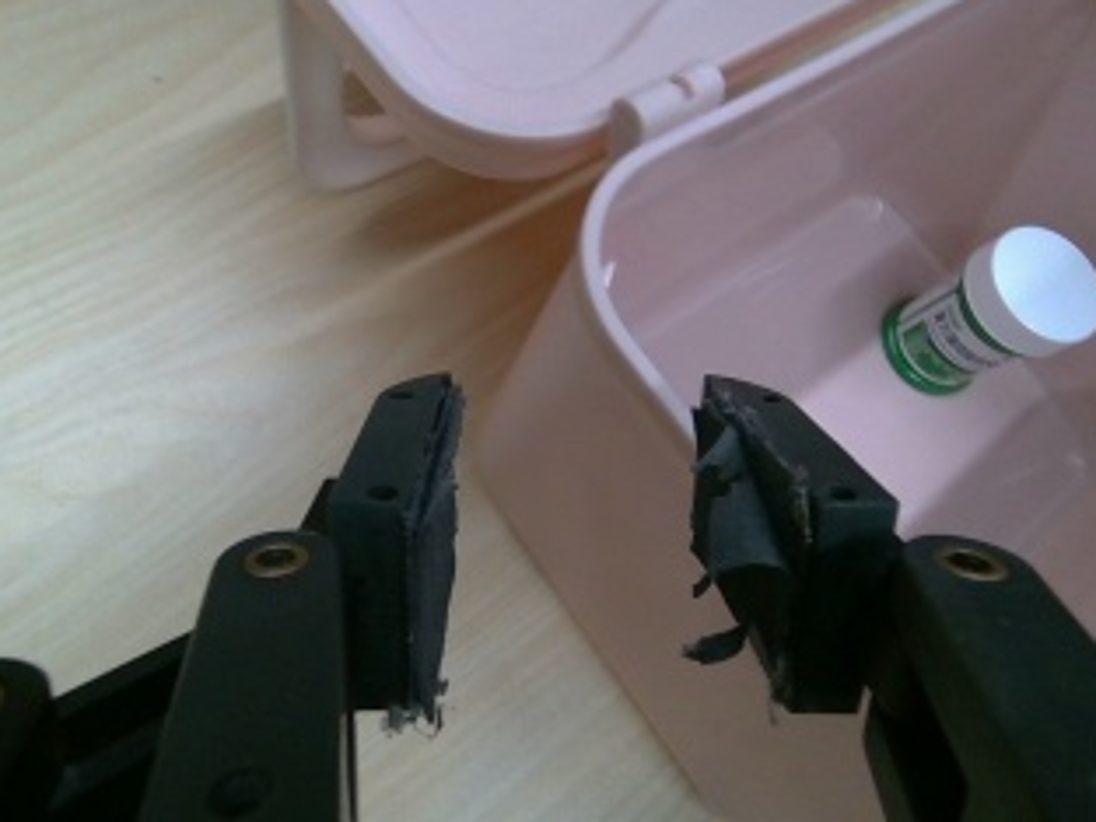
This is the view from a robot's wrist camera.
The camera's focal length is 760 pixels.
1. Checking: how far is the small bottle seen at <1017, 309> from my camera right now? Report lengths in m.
0.23 metres
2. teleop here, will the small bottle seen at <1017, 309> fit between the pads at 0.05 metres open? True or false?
true
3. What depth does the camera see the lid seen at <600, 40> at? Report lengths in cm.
17 centimetres
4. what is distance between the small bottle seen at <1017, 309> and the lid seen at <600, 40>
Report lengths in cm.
16 centimetres
